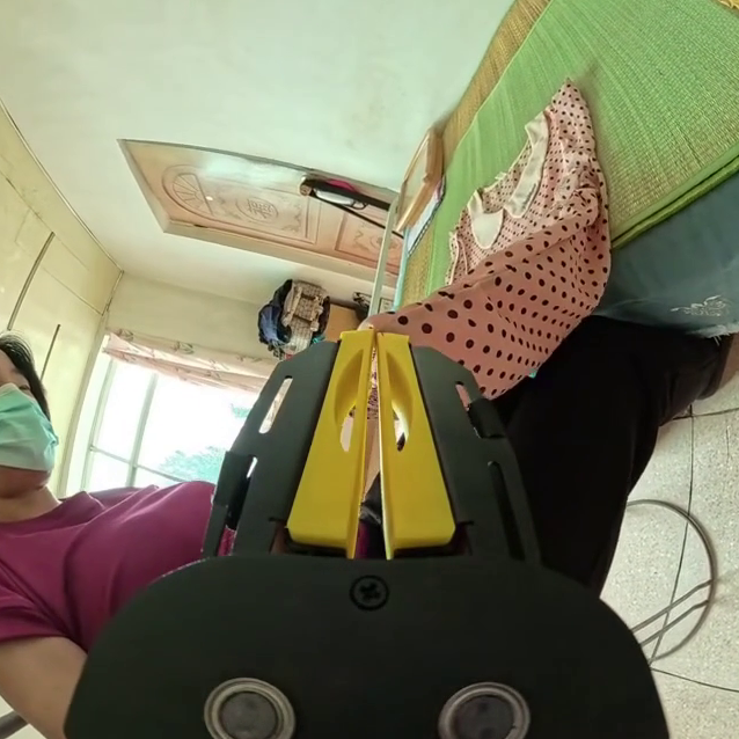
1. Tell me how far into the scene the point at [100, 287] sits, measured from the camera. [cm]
That's 264.5 cm.
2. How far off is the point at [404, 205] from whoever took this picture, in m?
1.314 m, roughly.
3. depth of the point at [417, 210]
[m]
About 1.208 m.
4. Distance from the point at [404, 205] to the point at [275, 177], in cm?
That's roughly 86.0 cm.
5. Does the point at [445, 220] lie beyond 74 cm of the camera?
Yes
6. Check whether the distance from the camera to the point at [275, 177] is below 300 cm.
Yes
